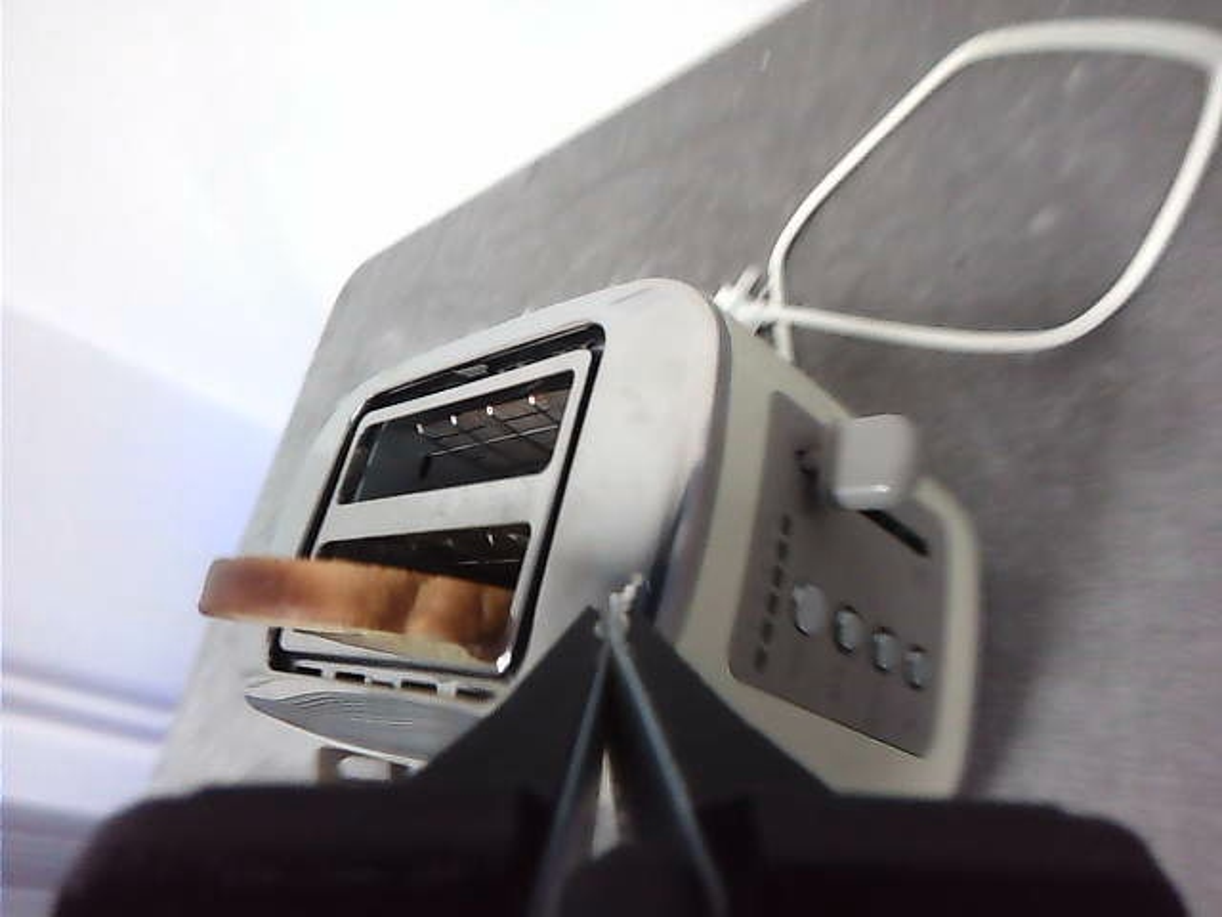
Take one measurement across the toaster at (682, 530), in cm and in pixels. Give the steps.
Real size ≈ 29.3 cm
Endpoints: (284, 508), (974, 547)
Size in the image = √((974 - 284)² + (547 - 508)²) = 691 px
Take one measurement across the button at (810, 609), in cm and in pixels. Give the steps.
Real size ≈ 1.4 cm
Endpoints: (810, 585), (810, 635)
Size in the image = 635 - 585 = 50 px
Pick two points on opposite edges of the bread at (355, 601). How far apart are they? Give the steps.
Real size ≈ 2.2 cm
Endpoints: (350, 634), (361, 564)
Size in the image = √((361 - 350)² + (634 - 564)²) = 71 px
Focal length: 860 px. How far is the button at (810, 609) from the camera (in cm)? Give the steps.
Distance from the camera = focal length × real size / size in the image = 860 × 1.4 / 50 = 24.1 cm
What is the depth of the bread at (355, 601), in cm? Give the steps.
Distance from the camera = focal length × real size / size in the image = 860 × 2.2 / 71 = 26.6 cm
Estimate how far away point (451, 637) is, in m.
0.252
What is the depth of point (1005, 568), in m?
0.338
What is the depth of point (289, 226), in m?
1.043
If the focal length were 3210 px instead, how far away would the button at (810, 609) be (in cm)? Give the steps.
Distance from the camera = focal length × real size / size in the image = 3210 × 1.4 / 50 = 89.9 cm
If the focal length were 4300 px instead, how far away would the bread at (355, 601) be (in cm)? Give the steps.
Distance from the camera = focal length × real size / size in the image = 4300 × 2.2 / 71 = 133.2 cm
